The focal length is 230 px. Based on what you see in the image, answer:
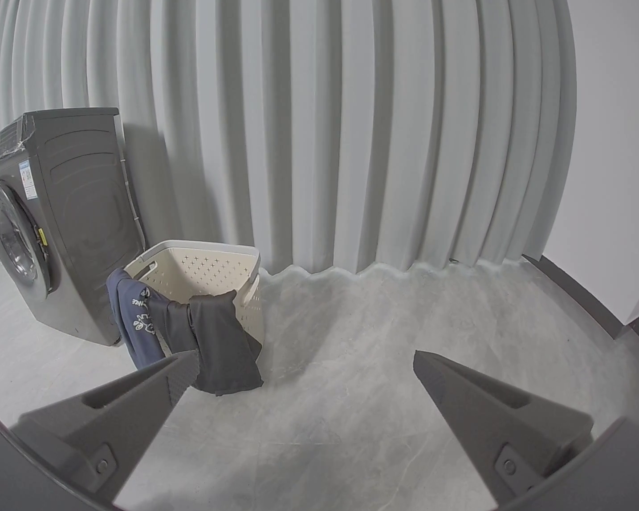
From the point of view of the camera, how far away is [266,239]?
1022 millimetres

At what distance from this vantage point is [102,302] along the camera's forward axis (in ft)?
2.002

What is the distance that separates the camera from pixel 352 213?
1.005 m

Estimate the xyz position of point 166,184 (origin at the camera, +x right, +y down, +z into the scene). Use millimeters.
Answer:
(-713, -328, 919)

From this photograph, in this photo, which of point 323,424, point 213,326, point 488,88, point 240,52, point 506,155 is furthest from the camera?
point 506,155

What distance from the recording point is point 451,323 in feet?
2.826

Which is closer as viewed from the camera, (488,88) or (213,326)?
(213,326)

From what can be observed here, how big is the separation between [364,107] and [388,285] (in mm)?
784

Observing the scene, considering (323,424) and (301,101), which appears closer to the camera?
(323,424)

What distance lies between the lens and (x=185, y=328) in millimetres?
461

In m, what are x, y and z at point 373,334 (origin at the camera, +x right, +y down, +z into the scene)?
(0.198, 0.291, 0.827)

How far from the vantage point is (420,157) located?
87.6 cm

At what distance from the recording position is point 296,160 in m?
0.913

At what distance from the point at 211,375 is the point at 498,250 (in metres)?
1.482

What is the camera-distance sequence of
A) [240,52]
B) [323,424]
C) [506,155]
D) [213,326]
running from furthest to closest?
1. [506,155]
2. [240,52]
3. [323,424]
4. [213,326]

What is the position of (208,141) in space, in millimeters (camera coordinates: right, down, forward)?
(-457, -473, 831)

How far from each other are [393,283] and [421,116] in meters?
0.751

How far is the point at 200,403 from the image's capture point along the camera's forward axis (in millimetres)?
559

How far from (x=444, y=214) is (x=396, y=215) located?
0.245 metres

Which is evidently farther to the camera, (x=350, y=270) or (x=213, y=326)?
(x=350, y=270)

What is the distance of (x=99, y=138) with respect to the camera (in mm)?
531

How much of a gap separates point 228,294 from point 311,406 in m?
0.403

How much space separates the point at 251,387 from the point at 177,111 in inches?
39.71
